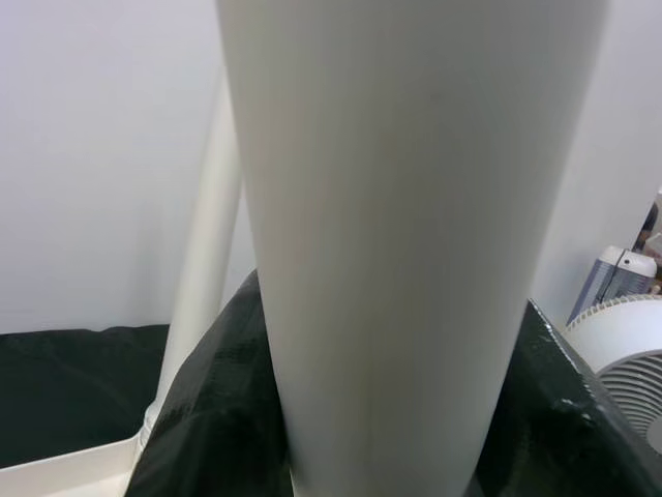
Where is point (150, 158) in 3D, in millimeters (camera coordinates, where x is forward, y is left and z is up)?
(443, 198, 97)

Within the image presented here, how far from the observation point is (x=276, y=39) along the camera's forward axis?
0.155 ft

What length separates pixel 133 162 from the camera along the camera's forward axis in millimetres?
436

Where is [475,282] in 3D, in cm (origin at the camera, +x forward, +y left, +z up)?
(5.5, -1.8, -0.4)

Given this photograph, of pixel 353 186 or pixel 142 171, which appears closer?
pixel 353 186

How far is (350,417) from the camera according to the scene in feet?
0.18

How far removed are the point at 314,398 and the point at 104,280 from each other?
472mm

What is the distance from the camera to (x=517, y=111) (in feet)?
0.15

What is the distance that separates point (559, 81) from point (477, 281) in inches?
1.01

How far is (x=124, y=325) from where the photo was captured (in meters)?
0.48

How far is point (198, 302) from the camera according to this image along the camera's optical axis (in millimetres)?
288

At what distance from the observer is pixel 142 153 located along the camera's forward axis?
437 millimetres

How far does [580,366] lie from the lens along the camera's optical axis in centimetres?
6.0

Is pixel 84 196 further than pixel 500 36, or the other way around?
pixel 84 196

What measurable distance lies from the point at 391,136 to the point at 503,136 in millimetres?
13

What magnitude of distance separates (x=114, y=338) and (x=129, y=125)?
23.8 cm

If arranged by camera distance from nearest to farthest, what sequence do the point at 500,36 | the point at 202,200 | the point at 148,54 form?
1. the point at 500,36
2. the point at 202,200
3. the point at 148,54

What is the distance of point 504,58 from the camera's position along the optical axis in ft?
0.14

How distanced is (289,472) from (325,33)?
63 mm

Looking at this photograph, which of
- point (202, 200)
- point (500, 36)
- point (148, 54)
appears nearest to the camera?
point (500, 36)

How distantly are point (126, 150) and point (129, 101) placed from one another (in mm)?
49

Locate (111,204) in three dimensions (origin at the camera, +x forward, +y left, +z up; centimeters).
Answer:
(43.6, 23.6, 4.8)
